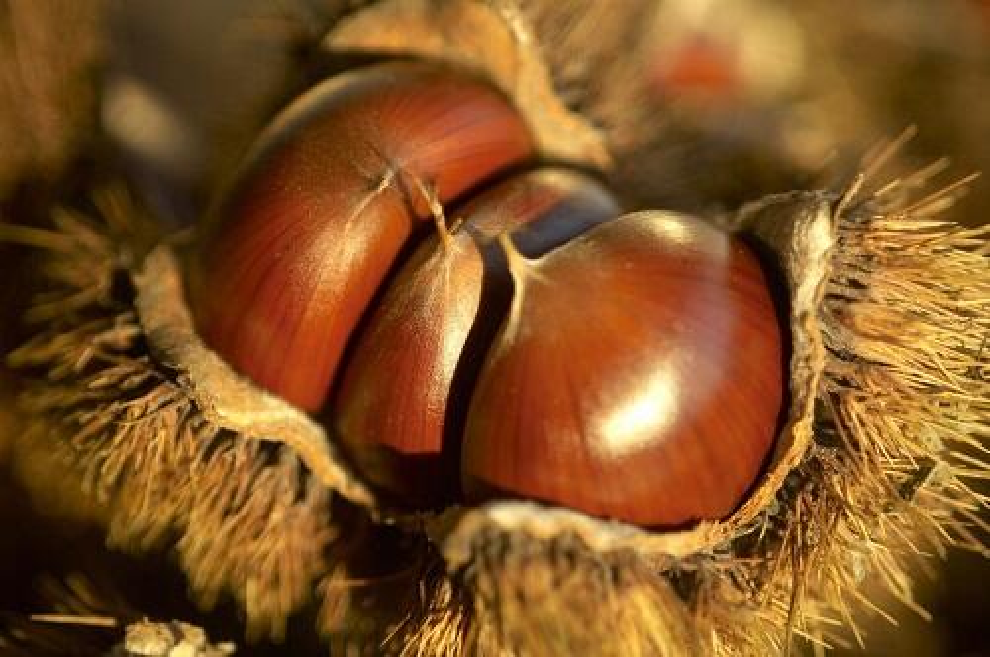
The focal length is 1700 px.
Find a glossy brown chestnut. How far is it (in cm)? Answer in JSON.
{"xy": [337, 212], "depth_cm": 12.7}
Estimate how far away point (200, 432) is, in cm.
13.3
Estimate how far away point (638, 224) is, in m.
0.12
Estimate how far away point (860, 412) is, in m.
0.12
